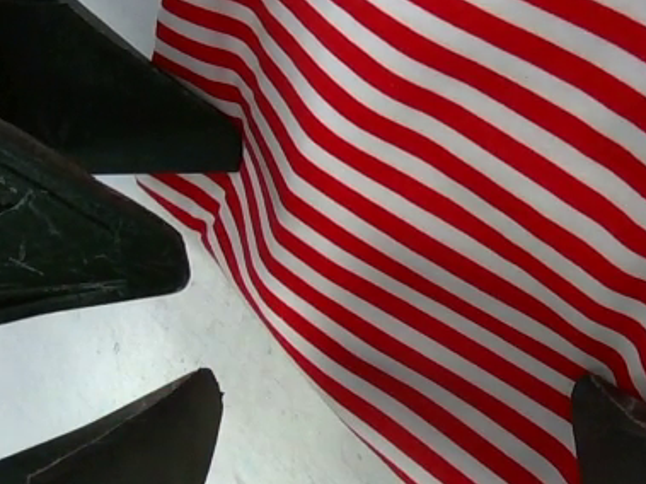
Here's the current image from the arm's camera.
Input: If the jaws kept going straight ahead, would they pass within 3 cm of the striped cloth at [617, 137]? True or false?
Output: false
Input: I'd like the distance from the camera to the striped cloth at [617, 137]. [cm]
Output: approx. 12.9 cm
